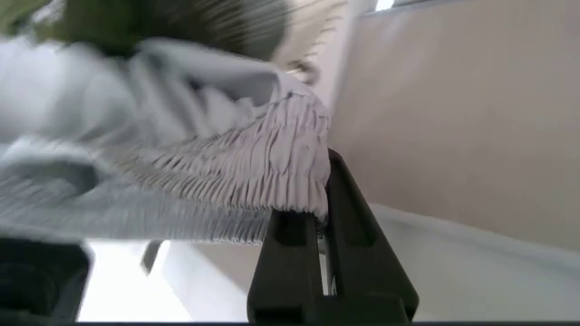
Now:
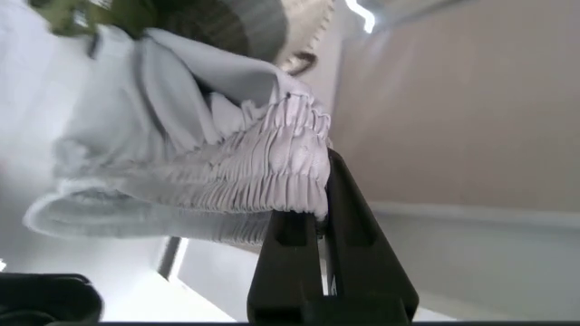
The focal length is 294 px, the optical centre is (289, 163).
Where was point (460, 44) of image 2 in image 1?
[482, 41]
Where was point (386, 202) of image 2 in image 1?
[379, 203]
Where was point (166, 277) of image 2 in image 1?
[148, 270]
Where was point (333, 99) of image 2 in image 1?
[336, 84]
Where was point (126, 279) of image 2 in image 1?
[108, 271]
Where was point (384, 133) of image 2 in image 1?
[386, 130]
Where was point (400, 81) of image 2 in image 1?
[409, 75]
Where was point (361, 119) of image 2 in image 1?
[363, 110]
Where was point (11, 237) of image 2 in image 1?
out of view
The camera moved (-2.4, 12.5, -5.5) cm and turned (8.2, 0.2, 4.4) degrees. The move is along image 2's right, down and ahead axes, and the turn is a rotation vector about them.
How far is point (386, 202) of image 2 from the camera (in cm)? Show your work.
In image 1: (379, 203)
Lens distortion: small
Corrected for the turn = (379, 203) rotated by (-8.2, -0.2, -4.4) degrees = (385, 240)
Parallax in y = 240 − 202 = 38 px
Pixels from centre = 240 − 163 = 77 px
Depth = (focal length × move down − pixels from centre × move ahead) ÷ parallax = (294 × 12.5 − 77 × (-5.5)) ÷ 38 = (3675 − (-423.5)) ÷ 38 = 4098.5 ÷ 38 = 107.9 cm
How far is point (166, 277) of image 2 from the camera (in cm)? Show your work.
In image 1: (148, 270)
Lens distortion: small
Corrected for the turn = (148, 270) rotated by (-8.2, -0.2, -4.4) degrees = (148, 333)
Parallax in y = 333 − 277 = 56 px
Pixels from centre = 333 − 163 = 170 px
Depth = (focal length × move down − pixels from centre × move ahead) ÷ parallax = (294 × 12.5 − 170 × (-5.5)) ÷ 56 = (3675 − (-935)) ÷ 56 = 4610 ÷ 56 = 82.3 cm
